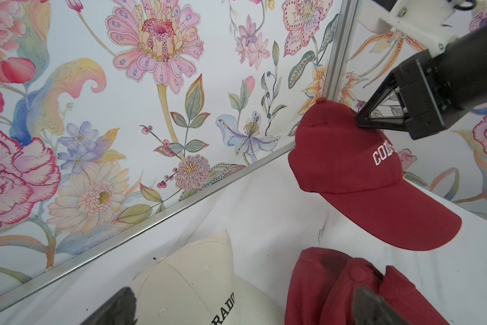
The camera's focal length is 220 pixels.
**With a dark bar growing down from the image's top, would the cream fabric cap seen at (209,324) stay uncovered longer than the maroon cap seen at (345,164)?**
Yes

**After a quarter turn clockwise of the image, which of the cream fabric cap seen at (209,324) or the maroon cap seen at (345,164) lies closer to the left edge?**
The cream fabric cap

